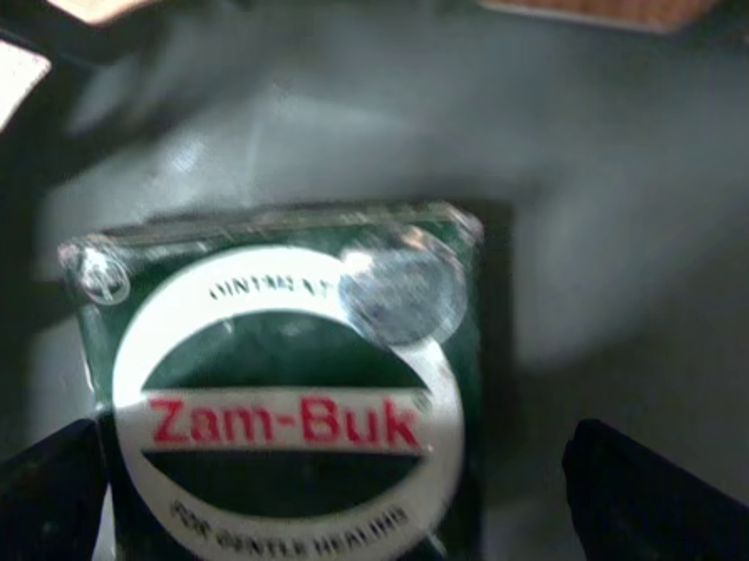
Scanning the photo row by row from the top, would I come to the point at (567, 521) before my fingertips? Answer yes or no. no
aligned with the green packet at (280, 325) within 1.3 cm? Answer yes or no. no
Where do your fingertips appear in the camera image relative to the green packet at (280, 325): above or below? below
